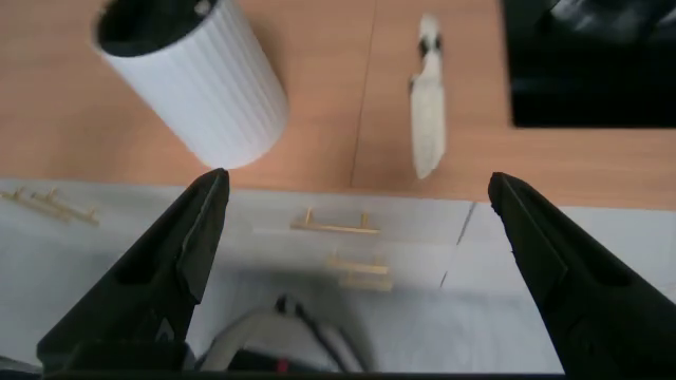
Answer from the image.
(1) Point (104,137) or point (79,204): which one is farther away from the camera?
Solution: point (79,204)
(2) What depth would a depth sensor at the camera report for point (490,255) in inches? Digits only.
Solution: 26.0
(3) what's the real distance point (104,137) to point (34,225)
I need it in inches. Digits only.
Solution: 25.6
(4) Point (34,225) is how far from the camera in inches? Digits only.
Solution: 38.4
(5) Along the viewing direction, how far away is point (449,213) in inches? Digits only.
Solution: 18.4
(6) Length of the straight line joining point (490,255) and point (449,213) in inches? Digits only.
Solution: 10.2
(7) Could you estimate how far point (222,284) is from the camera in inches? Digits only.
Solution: 51.5
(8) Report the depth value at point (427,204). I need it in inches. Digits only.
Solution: 17.3
